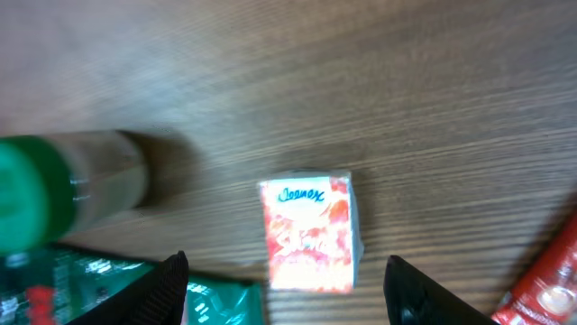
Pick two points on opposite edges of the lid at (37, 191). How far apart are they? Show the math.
Actual size ≈ 6.1 cm
Opposite edges: (37, 137), (37, 245)
Size in pixels = 245 − 137 = 108 px
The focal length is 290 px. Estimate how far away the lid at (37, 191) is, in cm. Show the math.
Distance = focal length × actual size / size in pixels = 290 × 6.1 / 108 = 16.4 cm
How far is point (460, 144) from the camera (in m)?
0.173
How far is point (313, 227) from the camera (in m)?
0.169
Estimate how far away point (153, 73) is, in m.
0.221
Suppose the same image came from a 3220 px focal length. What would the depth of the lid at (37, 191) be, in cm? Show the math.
Distance = focal length × actual size / size in pixels = 3220 × 6.1 / 108 = 181.9 cm
